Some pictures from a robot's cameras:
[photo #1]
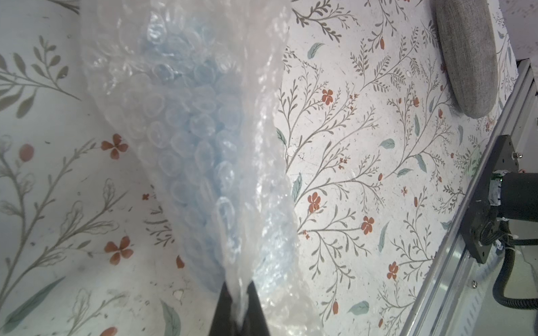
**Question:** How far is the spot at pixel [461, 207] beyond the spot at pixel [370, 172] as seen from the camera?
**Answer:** About 10 cm.

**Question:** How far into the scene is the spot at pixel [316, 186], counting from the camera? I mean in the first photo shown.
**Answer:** About 20 cm.

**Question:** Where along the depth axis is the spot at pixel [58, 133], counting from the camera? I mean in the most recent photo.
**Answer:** About 10 cm.

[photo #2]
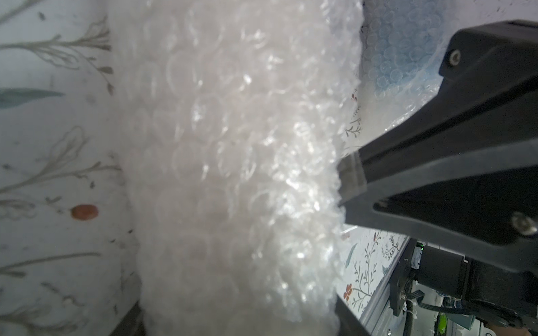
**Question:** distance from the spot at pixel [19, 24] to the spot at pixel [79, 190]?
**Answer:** About 5 cm.

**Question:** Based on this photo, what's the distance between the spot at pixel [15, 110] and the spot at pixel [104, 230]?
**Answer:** About 4 cm.

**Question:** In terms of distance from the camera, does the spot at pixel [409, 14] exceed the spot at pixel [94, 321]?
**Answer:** Yes.

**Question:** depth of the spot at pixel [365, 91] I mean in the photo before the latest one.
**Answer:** About 24 cm.

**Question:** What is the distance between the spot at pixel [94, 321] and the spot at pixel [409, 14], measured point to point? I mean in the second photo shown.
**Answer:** About 26 cm.

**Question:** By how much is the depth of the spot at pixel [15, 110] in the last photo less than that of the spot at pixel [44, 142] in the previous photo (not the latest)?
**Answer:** 4 cm.

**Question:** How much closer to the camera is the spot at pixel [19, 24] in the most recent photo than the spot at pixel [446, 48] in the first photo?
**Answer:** 26 cm.

